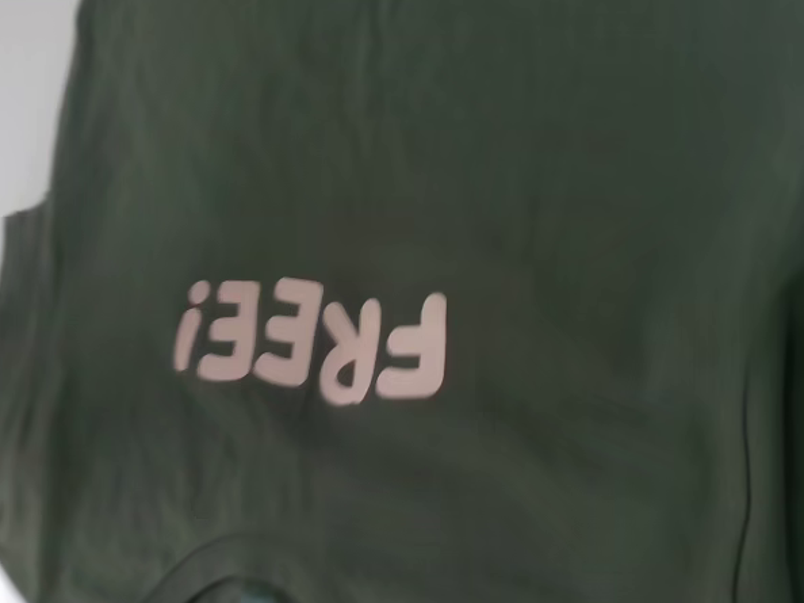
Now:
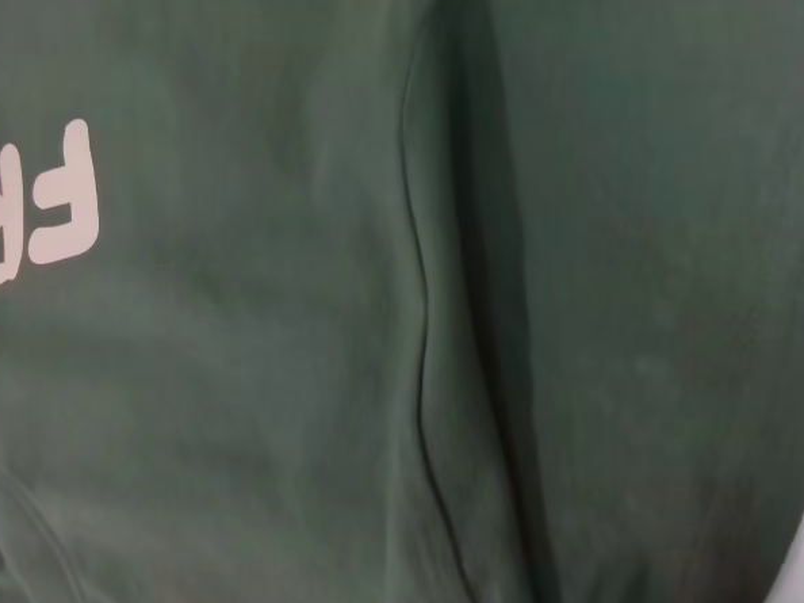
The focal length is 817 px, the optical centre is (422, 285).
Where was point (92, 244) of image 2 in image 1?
[435, 391]
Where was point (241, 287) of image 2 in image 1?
[566, 452]
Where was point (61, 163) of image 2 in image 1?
[417, 322]
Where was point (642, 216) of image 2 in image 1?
out of view
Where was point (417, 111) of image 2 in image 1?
[749, 349]
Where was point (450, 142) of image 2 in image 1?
[775, 379]
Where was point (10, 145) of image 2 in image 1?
[373, 299]
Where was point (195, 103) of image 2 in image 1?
[544, 301]
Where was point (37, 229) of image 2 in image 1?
[386, 368]
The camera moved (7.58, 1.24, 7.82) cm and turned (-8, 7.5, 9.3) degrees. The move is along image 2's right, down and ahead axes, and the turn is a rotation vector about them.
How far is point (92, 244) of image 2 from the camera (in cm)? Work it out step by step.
Same point in image 1: (435, 391)
Lens distortion: small
Corrected for the turn = (435, 391) rotated by (8, -7.5, -9.3) degrees = (336, 282)
Parallax in x = 336 - 92 = 244 px
Pixels from centre = 336 - 422 = -86 px
Depth = (focal length * move right - pixels from centre * move ahead) / parallax = (817 * 7.58 - (-86) * 7.82) / 244 = (6192.86 - (-672.52)) / 244 = 6865.38 / 244 = 28.1 cm
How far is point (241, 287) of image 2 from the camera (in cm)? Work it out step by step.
Same point in image 1: (566, 452)
Lens distortion: small
Corrected for the turn = (566, 452) rotated by (8, -7.5, -9.3) degrees = (472, 318)
Parallax in x = 472 - 241 = 231 px
Pixels from centre = 472 - 422 = 50 px
Depth = (focal length * move right - pixels from centre * move ahead) / parallax = (817 * 7.58 - 50 * 7.82) / 231 = (6192.86 - 391) / 231 = 5801.86 / 231 = 25.1 cm
